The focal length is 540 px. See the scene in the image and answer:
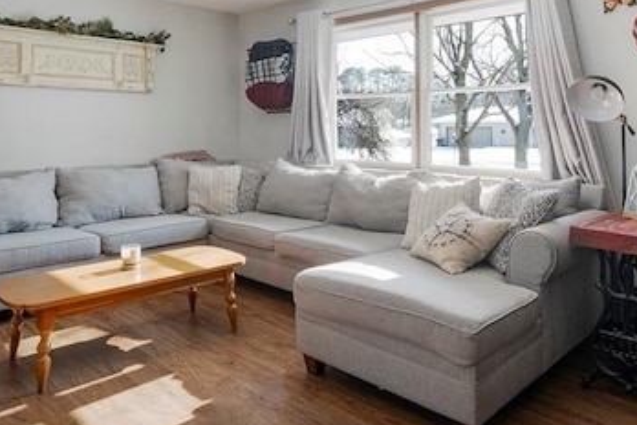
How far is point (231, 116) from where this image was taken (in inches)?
214

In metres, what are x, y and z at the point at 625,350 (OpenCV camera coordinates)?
(1.40, 0.62, 2.54)

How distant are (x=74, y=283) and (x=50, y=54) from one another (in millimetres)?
2336

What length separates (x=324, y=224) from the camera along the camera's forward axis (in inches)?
154

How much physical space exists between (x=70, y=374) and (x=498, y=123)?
2906mm

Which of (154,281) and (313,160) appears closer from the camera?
(154,281)

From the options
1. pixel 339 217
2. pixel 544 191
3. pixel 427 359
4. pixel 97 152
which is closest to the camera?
pixel 427 359

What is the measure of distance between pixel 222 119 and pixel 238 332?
275 cm

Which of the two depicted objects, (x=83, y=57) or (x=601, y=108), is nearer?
(x=601, y=108)

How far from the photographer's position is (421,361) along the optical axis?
2129 millimetres

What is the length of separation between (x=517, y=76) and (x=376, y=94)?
48.2 inches

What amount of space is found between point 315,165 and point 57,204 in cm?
197

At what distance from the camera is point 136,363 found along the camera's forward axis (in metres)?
2.79

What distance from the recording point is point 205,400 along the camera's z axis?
7.93ft

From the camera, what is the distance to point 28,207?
144 inches

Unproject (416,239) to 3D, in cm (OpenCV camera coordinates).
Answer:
(53, 13, 297)

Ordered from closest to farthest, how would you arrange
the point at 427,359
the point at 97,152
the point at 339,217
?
the point at 427,359 → the point at 339,217 → the point at 97,152

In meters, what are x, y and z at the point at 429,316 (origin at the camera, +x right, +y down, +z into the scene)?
(0.41, 0.37, 2.06)

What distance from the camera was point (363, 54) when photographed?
4.46m

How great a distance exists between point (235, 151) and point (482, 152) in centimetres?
269

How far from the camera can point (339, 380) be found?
2.59m

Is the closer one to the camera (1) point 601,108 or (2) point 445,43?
(1) point 601,108

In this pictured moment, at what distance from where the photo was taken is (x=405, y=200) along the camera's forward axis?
3438 millimetres
